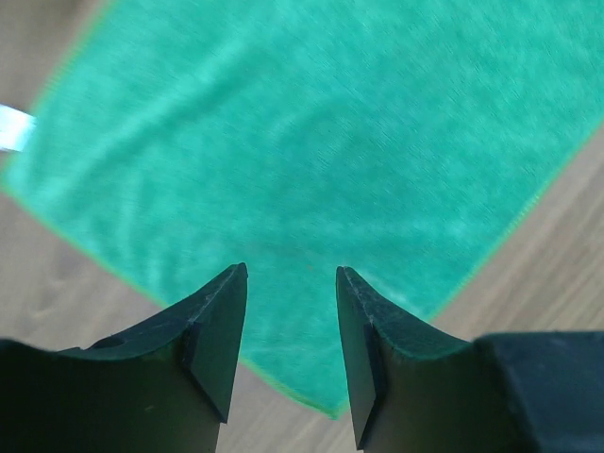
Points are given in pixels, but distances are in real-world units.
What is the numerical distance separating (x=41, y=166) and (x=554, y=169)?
1.094ft

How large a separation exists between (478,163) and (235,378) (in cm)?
22.0

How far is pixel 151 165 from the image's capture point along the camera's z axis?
9.23 inches

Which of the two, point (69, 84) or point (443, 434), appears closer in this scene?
point (443, 434)

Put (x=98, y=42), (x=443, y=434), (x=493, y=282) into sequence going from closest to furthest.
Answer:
(x=443, y=434)
(x=98, y=42)
(x=493, y=282)

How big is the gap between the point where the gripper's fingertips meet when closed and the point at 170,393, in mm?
83

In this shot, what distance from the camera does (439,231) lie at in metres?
0.24

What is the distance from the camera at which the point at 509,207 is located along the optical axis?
24.3cm

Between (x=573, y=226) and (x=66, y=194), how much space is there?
337 millimetres

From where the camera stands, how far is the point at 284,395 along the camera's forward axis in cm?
26.3

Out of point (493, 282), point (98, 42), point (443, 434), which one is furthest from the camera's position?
point (493, 282)

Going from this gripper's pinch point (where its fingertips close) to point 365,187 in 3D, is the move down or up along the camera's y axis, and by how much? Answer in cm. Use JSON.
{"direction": "up", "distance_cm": 4.5}

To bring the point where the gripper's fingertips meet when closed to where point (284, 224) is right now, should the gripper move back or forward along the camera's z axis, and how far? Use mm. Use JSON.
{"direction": "forward", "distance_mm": 92}

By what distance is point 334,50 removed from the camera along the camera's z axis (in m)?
0.23

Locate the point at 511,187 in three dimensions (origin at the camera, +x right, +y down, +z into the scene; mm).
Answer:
(136, -29, 241)

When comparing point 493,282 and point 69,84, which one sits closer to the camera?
point 69,84

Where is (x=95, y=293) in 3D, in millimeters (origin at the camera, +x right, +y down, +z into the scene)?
(-142, 41, 249)

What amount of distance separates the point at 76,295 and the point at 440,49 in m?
0.29

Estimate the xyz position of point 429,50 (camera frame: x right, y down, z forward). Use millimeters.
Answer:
(77, -112, 226)

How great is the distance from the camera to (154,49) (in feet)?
0.74

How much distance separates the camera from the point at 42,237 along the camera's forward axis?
9.53 inches

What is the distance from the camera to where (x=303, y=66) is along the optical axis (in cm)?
22.7

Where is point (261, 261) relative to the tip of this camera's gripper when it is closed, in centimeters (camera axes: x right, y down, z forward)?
(-2.3, 0.4, 9.6)

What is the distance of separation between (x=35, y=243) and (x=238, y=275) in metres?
0.19

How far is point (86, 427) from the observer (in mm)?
50

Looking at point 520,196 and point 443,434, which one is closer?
point 443,434

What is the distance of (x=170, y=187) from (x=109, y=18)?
0.11 m
